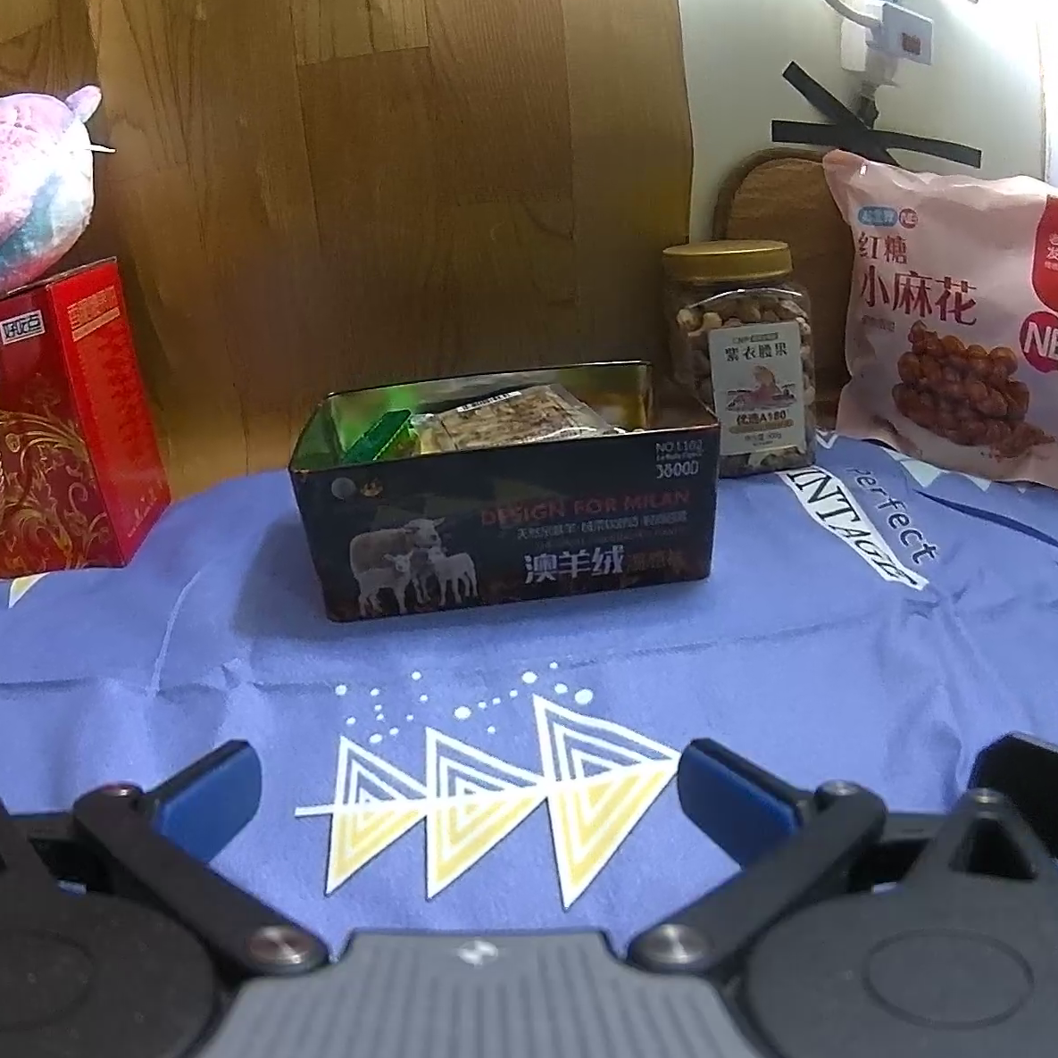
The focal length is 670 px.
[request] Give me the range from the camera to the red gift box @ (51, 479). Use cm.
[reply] 36.3 cm or so.
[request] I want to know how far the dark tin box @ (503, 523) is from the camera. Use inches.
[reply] Maybe 12.1 in.
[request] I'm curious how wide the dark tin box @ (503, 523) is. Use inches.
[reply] Somewhere near 7.7 in.
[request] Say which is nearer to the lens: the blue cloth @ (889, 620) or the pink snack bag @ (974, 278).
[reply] The blue cloth, by the look of it.
